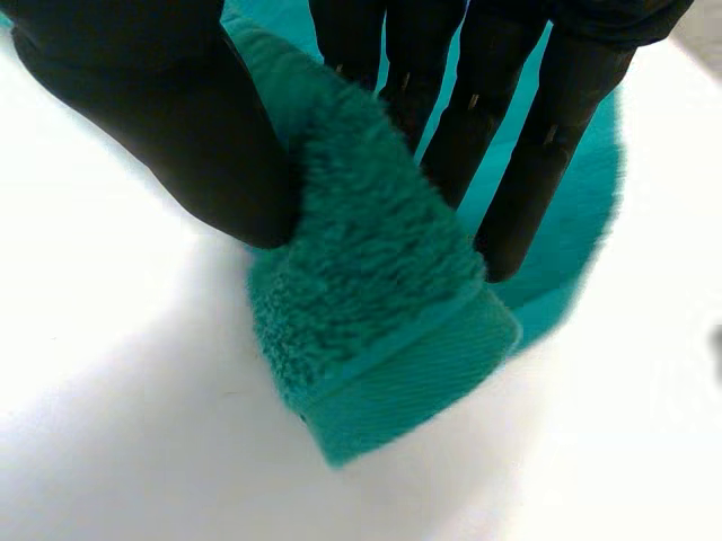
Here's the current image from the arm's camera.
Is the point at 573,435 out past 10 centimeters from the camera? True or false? true
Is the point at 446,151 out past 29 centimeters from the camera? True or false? false
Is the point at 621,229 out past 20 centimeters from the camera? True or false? true
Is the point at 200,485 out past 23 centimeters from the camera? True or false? false
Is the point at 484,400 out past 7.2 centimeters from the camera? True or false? true
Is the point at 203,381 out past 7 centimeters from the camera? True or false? true
